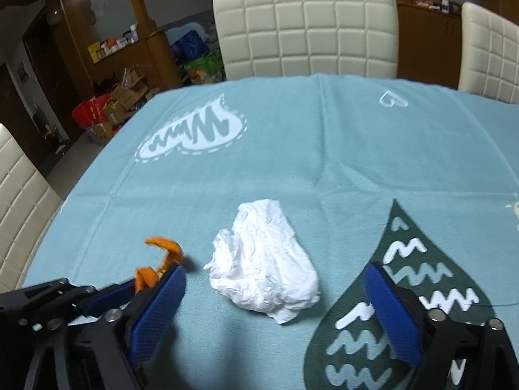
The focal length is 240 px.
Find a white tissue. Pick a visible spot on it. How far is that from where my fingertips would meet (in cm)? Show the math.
Where the fingertips would meet: pixel (276, 269), depth ~ 12.9 cm
White tissue: pixel (263, 265), depth ~ 13.5 cm
Ahead = object depth - fingertip depth = 13.5 - 12.9 = 0.6 cm
Right of the fingertips ~ -0.7 cm
Down from the fingertips ~ -0.1 cm
Distance = sqrt(ahead**2 + right**2 + down**2) = sqrt(0.6**2 + (-0.7)**2 + (-0.1)**2) = 0.9 cm
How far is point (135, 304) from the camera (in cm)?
7.7
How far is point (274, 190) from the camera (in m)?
0.214
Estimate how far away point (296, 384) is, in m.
0.113
